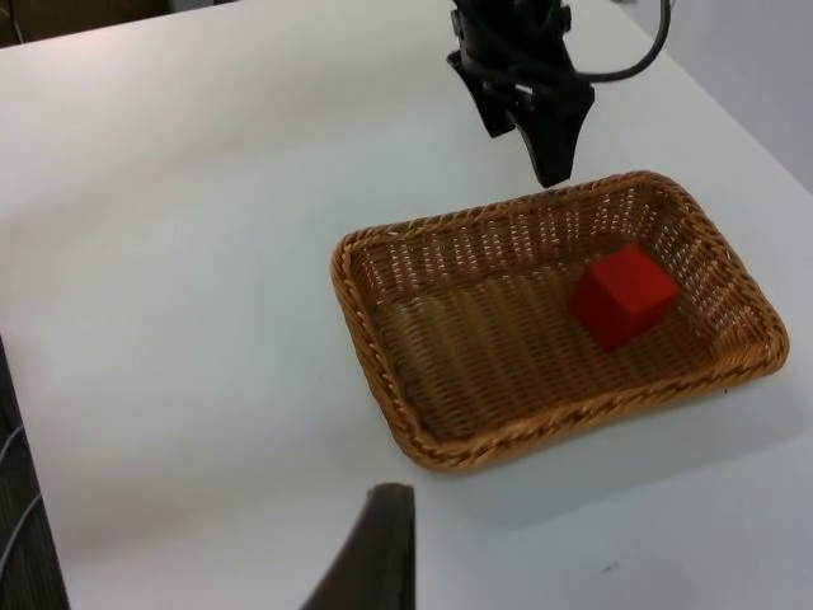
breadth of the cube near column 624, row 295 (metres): 0.069
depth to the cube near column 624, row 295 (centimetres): 54.7
